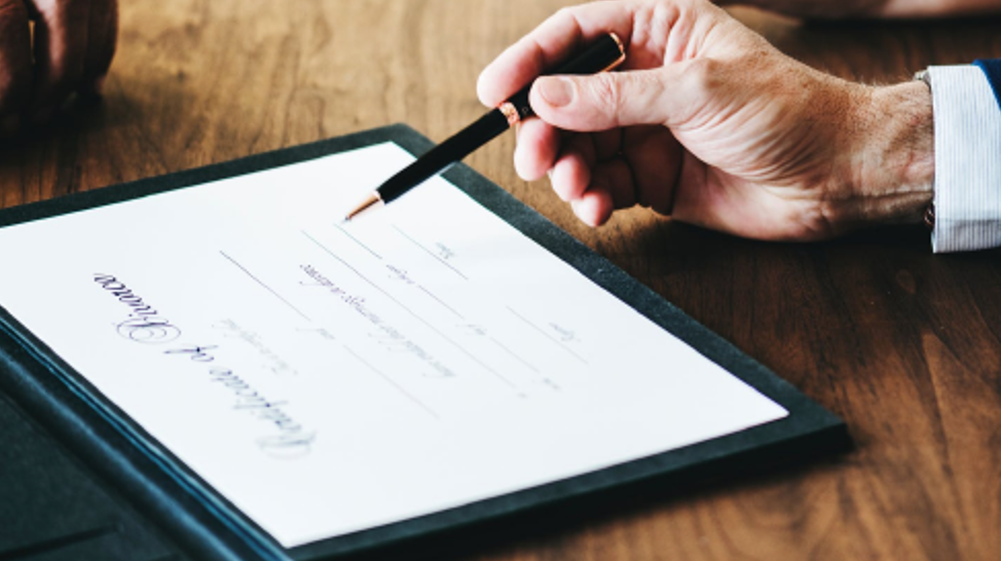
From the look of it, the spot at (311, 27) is 92.9 centimeters from the camera.
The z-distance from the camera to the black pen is 78.2 centimeters.
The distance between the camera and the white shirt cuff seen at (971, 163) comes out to 78.0 centimeters.
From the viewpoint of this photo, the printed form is 69.1 centimeters away.
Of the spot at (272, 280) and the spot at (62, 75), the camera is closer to the spot at (272, 280).
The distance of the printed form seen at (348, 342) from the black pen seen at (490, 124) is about 12.9 centimeters.
